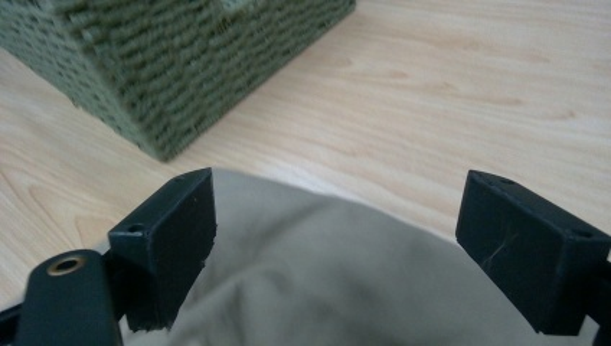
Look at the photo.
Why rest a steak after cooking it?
So it keeps its juices when cut
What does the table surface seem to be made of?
Light wood, or a wood-look material
In the actual world, the point at (x=605, y=156) is how far from the point at (x=144, y=212)? Report lengths in cm. Answer in JSON.
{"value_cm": 25.3}
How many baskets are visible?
One
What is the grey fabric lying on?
The light wood-grain surface
Give an estimate of the distance between the cloth at (x=324, y=281) and the basket at (x=179, y=65). Report lengths in cm. Answer in JSON.
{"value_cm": 16.0}
Would you say the point at (x=388, y=291) or the basket at (x=179, y=65) is farther from the camera? Answer in JSON.
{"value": "basket at (x=179, y=65)"}
